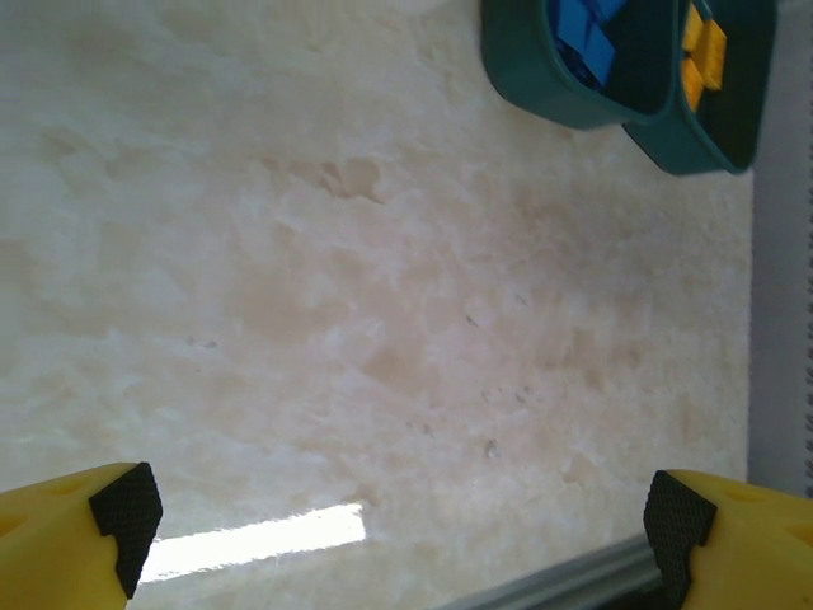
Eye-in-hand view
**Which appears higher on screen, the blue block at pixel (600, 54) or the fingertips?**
The blue block at pixel (600, 54).

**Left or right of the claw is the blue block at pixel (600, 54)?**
right

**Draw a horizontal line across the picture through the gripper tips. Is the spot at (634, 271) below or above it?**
Above.

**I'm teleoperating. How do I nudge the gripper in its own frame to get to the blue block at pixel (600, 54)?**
Right by 15.5 centimetres, up by 8.1 centimetres and forward by 37.0 centimetres.

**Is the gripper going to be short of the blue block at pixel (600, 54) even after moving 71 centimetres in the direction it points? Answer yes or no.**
No.

